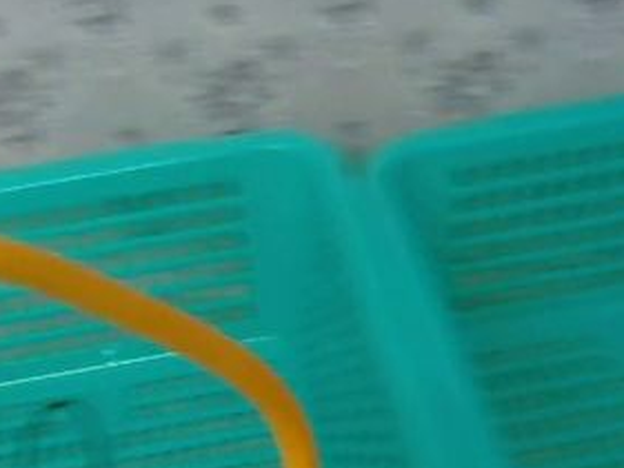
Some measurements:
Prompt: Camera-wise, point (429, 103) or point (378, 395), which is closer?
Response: Point (378, 395).

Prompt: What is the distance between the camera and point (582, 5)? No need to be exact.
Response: 41 centimetres.

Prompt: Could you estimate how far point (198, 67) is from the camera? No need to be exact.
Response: 44 centimetres.

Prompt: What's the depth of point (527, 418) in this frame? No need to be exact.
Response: 40 centimetres.

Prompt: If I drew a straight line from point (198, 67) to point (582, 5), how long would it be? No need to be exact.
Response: 18 centimetres.

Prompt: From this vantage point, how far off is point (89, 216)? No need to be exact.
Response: 40 centimetres.

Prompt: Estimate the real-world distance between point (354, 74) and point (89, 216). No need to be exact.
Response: 15 centimetres.

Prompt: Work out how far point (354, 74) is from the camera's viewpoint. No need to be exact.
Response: 44 centimetres.

